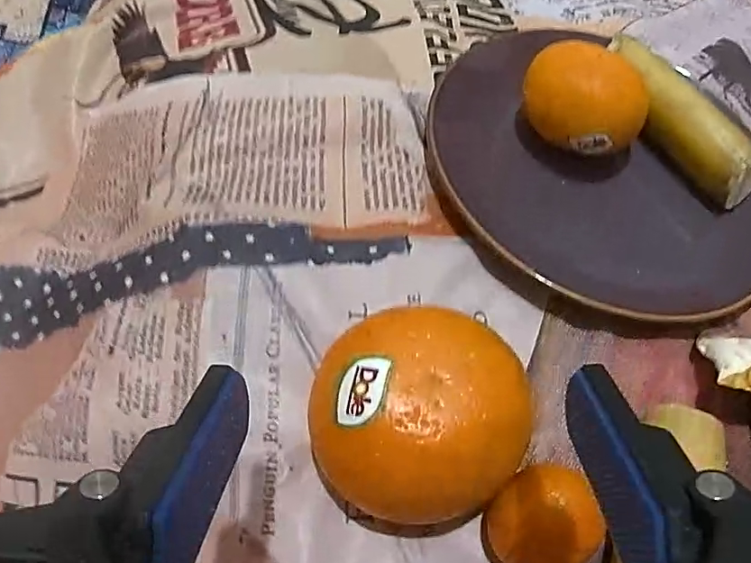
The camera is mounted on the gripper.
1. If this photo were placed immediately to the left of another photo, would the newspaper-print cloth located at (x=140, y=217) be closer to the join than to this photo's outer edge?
no
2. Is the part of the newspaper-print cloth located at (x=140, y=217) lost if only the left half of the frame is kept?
no
